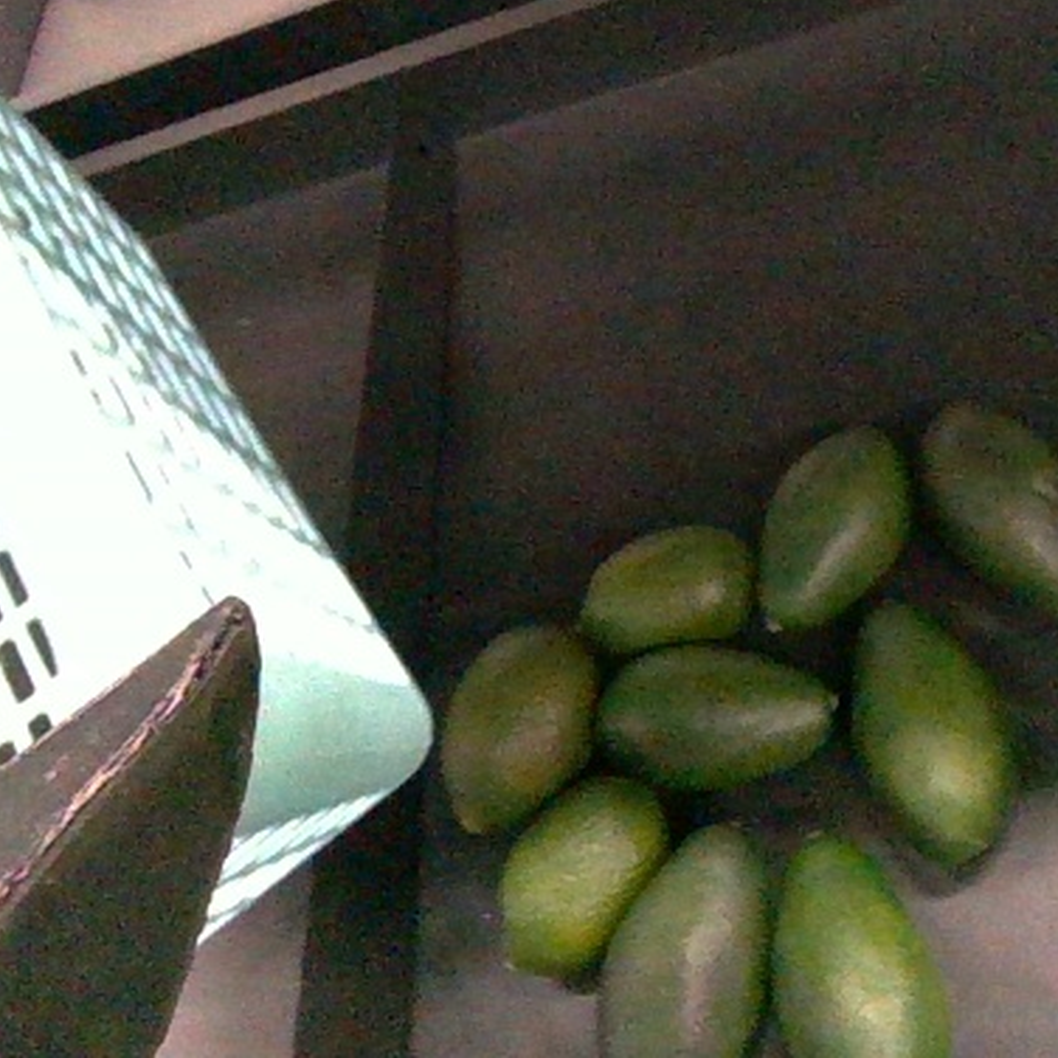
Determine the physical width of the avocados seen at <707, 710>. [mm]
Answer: approximately 56 millimeters
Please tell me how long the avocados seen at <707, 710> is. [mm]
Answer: approximately 96 millimeters
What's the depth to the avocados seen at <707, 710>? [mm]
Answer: approximately 450 millimeters
